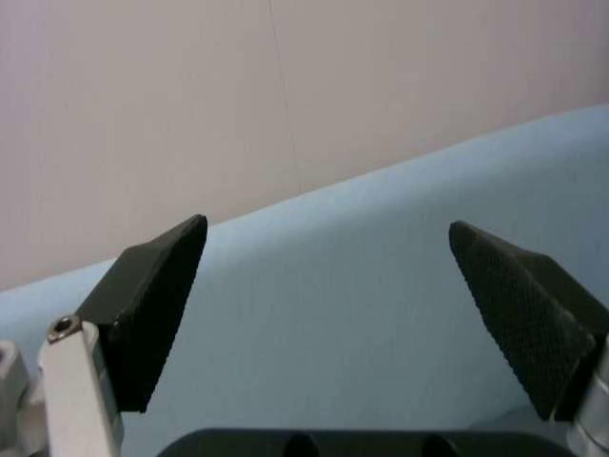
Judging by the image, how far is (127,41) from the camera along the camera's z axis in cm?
51.2

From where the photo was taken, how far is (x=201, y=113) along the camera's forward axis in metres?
0.56

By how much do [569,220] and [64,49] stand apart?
0.89 metres

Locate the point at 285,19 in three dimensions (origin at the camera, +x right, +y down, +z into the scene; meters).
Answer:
(-0.027, -0.282, 0.545)

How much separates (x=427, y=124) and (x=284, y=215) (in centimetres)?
34.4

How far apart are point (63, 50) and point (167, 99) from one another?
6.61 inches

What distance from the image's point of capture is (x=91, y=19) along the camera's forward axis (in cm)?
49.7

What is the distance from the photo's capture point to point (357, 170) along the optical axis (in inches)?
24.81

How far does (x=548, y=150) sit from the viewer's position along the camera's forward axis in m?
0.52

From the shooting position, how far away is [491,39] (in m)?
0.61

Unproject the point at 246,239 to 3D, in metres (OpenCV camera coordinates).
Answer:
(-0.087, 0.011, 0.492)

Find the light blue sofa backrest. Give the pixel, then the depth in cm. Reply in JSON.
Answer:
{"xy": [381, 325], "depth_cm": 52.8}

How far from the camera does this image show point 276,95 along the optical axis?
57.0 cm

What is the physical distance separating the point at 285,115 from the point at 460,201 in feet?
1.08

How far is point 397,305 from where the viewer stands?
1.725ft
